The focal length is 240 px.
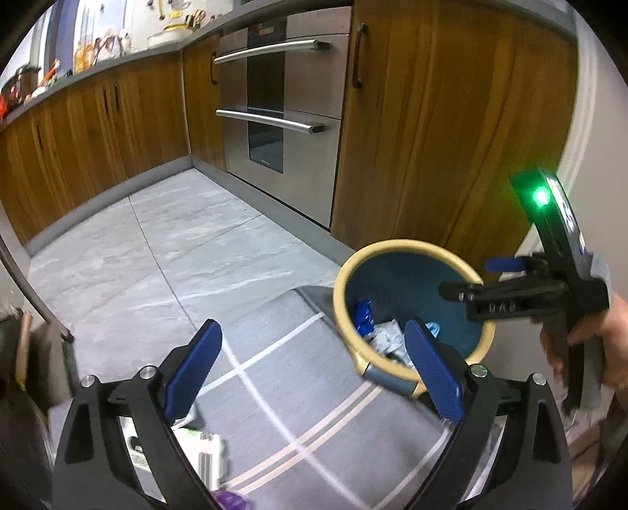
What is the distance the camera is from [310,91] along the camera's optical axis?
484 mm

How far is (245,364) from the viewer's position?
0.279m

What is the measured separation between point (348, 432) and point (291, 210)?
67.6 centimetres

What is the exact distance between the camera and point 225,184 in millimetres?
1063

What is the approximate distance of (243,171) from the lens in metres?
0.880

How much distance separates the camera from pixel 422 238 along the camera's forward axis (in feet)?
1.568

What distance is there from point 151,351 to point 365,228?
2.083 ft

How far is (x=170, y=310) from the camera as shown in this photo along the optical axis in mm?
585

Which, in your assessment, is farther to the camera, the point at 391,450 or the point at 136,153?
the point at 136,153

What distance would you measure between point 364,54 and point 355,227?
420 mm

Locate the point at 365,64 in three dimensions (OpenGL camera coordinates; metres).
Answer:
(0.108, 0.386, -0.357)

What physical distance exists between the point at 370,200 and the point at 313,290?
0.268 meters

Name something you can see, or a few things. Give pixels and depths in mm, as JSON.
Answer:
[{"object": "grey rug", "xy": [314, 392], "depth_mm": 257}, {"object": "steel oven", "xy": [283, 113], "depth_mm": 582}]

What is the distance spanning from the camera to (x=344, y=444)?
0.687 ft

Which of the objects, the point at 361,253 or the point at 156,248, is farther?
the point at 156,248

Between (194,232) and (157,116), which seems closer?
(194,232)

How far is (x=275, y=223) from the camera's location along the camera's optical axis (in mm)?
899

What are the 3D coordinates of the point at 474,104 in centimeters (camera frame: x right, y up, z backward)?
(26.8, 25.2, -26.6)
